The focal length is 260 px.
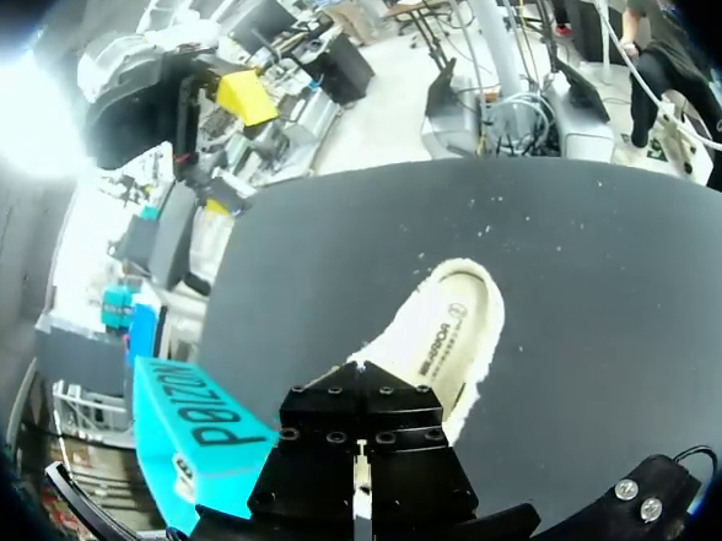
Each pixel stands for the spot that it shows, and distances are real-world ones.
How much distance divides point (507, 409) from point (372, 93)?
7.314ft

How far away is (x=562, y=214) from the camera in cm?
19.5

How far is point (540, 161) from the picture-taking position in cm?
22.0

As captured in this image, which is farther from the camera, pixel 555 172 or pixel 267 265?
pixel 267 265

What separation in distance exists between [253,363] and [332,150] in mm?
1712

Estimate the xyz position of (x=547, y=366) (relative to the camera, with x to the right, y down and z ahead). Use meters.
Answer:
(0.159, 0.082, 0.169)

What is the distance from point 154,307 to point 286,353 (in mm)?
1165

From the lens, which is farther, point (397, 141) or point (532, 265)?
point (397, 141)

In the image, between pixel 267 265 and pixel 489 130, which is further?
pixel 489 130

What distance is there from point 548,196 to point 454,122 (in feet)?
2.658

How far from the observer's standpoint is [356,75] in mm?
1687

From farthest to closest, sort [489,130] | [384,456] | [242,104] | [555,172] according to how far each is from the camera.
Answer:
[489,130], [555,172], [242,104], [384,456]

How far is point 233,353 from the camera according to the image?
1.343ft

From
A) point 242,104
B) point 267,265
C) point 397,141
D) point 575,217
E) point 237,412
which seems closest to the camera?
point 242,104

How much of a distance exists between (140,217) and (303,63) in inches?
69.00

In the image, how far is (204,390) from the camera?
366 mm

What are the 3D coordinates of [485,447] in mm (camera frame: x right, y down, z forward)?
(112, 158, 173)

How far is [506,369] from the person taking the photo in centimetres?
18.9

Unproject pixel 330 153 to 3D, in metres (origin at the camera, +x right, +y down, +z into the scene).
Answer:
(-0.216, -0.841, 1.733)

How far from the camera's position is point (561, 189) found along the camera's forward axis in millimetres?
200

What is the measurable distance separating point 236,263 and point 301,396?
1.579 feet

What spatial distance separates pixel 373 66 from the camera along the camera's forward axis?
1951 mm

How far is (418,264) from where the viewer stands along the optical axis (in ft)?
0.888
